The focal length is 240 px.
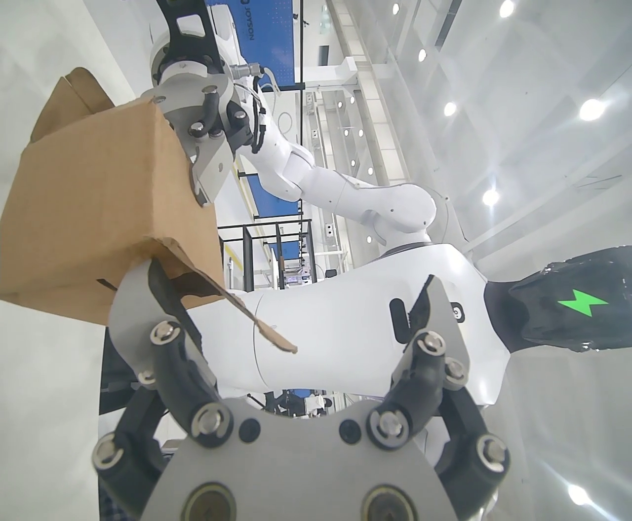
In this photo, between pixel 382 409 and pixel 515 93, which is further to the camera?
pixel 515 93

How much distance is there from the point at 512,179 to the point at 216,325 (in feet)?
15.174

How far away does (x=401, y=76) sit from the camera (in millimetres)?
4712

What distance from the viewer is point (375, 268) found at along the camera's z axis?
433mm

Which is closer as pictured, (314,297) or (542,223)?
(314,297)

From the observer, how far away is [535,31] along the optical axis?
261.2 cm

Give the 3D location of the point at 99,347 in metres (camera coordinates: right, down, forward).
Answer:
(-0.289, 0.118, 0.322)

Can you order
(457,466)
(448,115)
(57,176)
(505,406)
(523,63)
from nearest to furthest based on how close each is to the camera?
(457,466) → (57,176) → (523,63) → (505,406) → (448,115)

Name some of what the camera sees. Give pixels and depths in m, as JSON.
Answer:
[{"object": "carton", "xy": [99, 207], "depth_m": 0.093}]

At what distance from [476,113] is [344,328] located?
4963mm

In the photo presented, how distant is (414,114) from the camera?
460.8cm

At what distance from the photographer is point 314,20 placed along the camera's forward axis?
5340 mm

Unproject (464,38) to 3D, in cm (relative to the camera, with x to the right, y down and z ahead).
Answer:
(265.0, -369.2, 349.3)

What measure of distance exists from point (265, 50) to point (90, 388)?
3234 mm

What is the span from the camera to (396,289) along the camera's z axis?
38.8 cm

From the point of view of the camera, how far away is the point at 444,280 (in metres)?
0.371

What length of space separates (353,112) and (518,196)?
4.471m

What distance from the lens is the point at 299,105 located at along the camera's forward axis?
3127 millimetres
